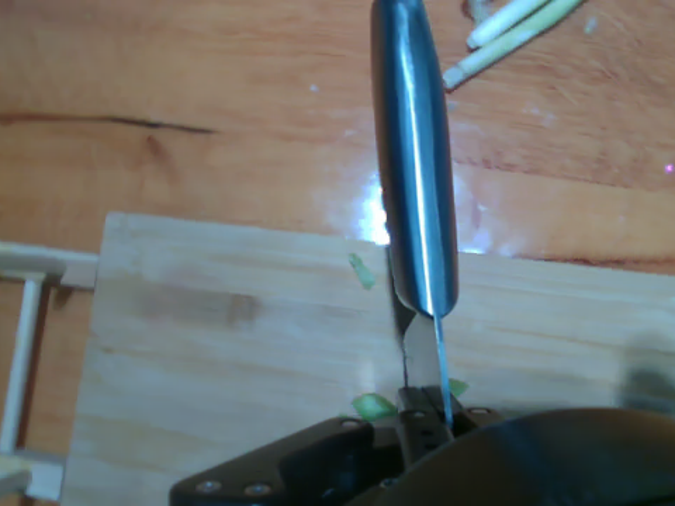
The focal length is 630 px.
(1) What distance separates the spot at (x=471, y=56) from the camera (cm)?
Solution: About 34.0 cm.
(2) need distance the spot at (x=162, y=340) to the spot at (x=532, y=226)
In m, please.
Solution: About 0.203 m.
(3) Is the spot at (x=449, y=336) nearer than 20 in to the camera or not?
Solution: Yes.
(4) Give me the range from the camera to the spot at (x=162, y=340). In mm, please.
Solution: About 334 mm.
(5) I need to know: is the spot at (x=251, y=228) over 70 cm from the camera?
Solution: No.
